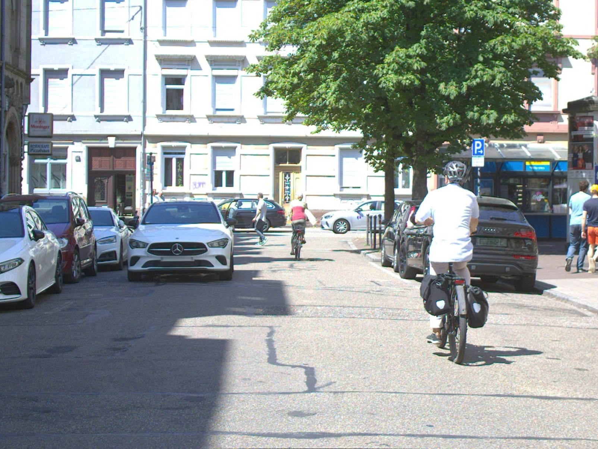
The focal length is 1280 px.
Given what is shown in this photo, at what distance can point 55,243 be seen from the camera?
1868 centimetres

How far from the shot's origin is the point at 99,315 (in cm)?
1613

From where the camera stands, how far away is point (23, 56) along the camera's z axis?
1578 inches

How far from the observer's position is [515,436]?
8.18m

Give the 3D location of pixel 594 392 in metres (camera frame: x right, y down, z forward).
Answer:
(2.34, 1.32, 10.16)

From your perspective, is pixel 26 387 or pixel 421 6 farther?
pixel 421 6

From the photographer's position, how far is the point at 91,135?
2373 inches

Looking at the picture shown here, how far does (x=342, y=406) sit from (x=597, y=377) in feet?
9.72

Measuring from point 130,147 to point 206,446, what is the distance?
53579 millimetres

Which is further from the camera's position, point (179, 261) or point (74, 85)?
point (74, 85)

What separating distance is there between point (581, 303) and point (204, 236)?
21.1ft

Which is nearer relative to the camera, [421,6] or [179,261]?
[179,261]

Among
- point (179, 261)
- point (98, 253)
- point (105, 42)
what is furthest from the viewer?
point (105, 42)

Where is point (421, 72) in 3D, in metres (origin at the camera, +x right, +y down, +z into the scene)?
(2.98, -3.70, 31.26)

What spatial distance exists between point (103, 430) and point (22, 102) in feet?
106

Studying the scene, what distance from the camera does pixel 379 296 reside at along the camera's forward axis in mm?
18510

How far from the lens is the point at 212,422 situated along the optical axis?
27.9ft

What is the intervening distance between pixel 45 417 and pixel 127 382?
5.19 ft

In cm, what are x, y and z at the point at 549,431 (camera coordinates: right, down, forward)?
(164, 135, 838)

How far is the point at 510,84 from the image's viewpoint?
31621 millimetres

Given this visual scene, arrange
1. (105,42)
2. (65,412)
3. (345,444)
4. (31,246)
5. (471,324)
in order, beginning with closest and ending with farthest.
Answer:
(345,444) < (65,412) < (471,324) < (31,246) < (105,42)

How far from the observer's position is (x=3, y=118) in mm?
36935

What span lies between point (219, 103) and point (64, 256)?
41.4m
